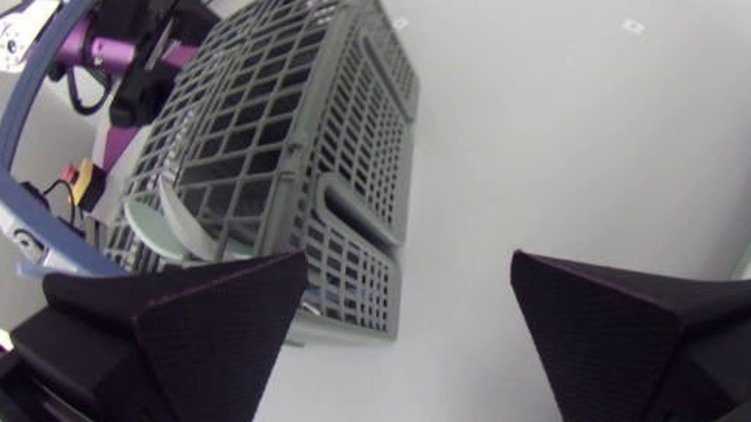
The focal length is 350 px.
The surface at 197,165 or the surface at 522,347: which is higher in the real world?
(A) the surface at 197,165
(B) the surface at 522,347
A
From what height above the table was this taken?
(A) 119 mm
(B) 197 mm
B
